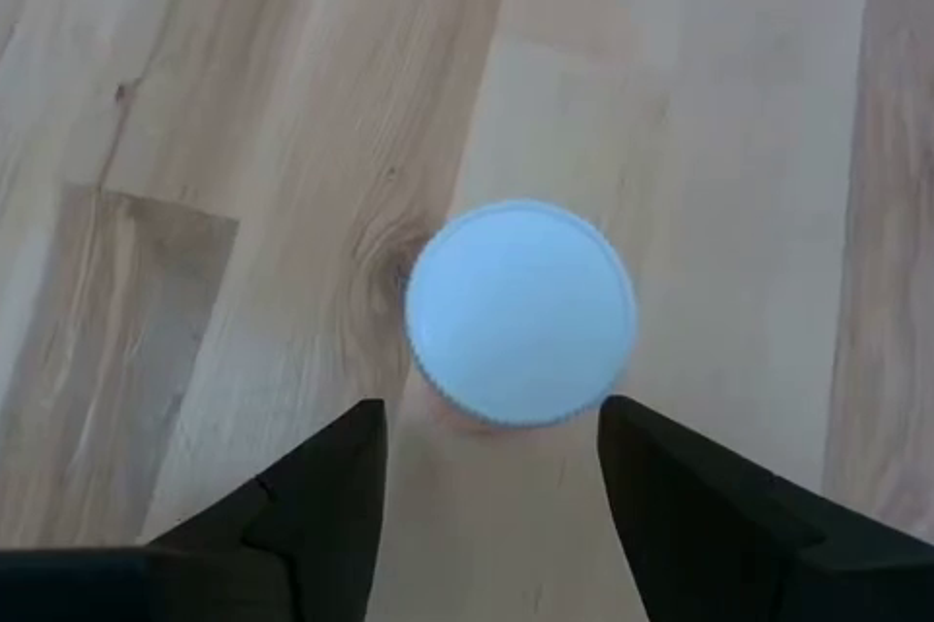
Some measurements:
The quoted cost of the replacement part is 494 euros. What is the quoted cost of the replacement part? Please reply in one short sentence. The quoted cost of the replacement part is 494 euros.
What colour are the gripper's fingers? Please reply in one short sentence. The gripper's fingers are black.
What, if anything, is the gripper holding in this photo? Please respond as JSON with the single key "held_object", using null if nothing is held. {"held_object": null}
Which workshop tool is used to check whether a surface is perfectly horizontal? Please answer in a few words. A spirit level
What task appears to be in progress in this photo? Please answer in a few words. Reaching for a round object
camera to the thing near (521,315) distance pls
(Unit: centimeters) 7.0
